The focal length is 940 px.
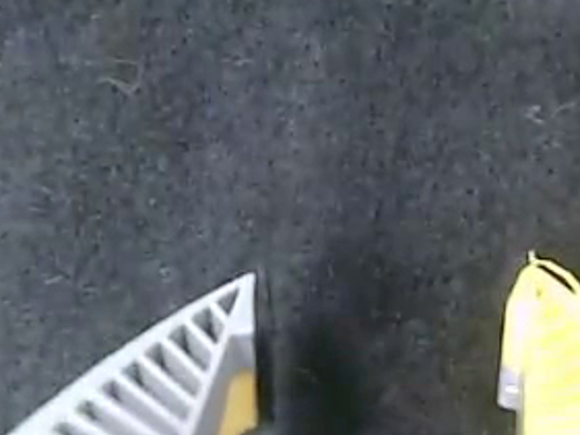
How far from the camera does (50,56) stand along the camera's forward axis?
14.6 cm

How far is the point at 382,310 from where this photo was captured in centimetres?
13.9

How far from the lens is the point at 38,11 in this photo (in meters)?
0.15

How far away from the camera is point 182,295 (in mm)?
143

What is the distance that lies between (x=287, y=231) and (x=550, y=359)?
1.81 inches

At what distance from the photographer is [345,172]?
140 mm

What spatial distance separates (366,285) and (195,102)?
0.04 meters

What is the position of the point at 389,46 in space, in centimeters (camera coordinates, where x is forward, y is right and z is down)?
(13.9, 1.5, -2.6)

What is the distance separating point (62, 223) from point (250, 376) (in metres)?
0.05

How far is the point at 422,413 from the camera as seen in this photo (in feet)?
0.45

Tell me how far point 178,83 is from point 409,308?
4.9 cm

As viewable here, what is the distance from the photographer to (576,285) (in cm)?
13.5

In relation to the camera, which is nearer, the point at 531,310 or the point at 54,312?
the point at 531,310

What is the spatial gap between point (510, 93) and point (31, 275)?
7.8 cm

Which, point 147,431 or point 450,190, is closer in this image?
point 147,431

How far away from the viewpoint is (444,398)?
0.14m

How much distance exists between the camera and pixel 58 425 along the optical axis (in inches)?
3.89

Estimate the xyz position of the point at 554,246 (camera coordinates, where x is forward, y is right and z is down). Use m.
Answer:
(0.136, 0.038, 0.004)

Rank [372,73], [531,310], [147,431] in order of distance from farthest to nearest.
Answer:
[372,73] → [531,310] → [147,431]

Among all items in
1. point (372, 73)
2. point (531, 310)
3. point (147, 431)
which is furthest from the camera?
point (372, 73)

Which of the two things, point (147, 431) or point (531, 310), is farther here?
point (531, 310)

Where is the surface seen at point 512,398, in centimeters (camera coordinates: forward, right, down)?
(11.9, 2.8, 2.3)
